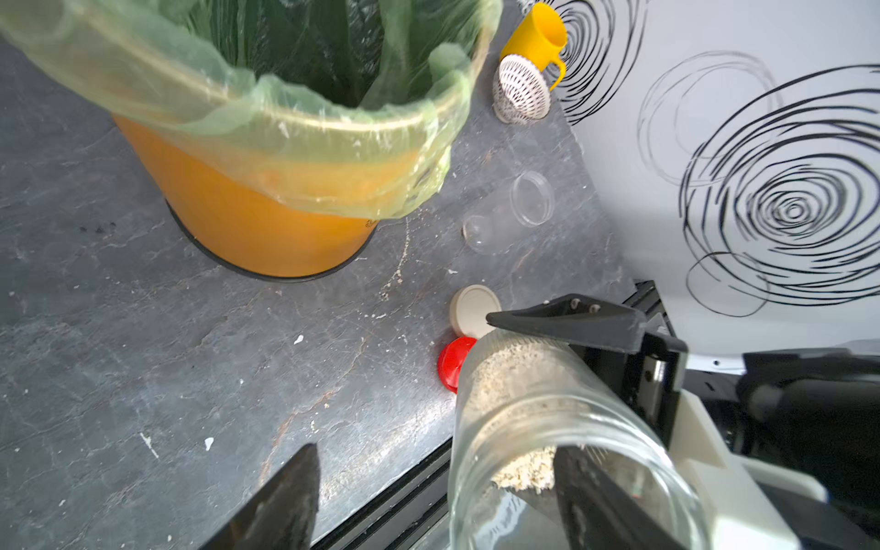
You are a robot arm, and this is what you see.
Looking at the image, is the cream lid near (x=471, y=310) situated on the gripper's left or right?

Right!

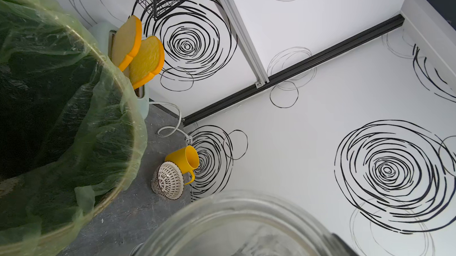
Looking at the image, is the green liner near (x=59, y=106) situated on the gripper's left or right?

Left!

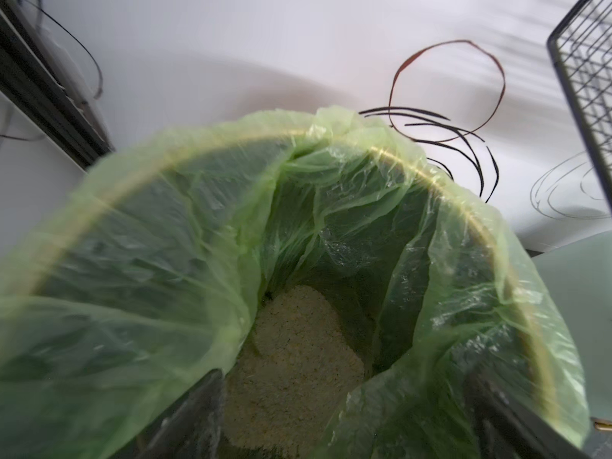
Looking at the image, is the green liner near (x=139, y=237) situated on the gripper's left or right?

Left!

